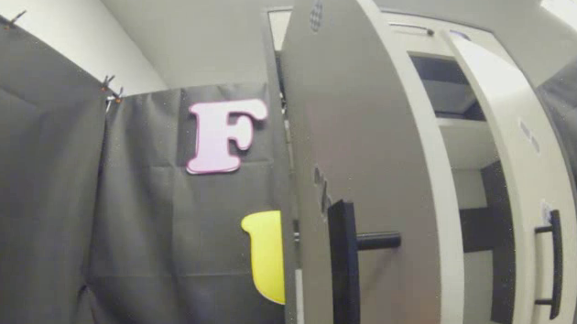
Q: Depth reading at the spot at (x=272, y=67)? No need to be exact.
A: 481 mm
Q: Depth reading at the spot at (x=153, y=92)? No need to be exact.
A: 1136 mm
Q: Depth reading at the spot at (x=227, y=49)? No need to be exact.
A: 2466 mm
Q: Depth reading at the spot at (x=15, y=257)? No need to be exact.
A: 468 mm
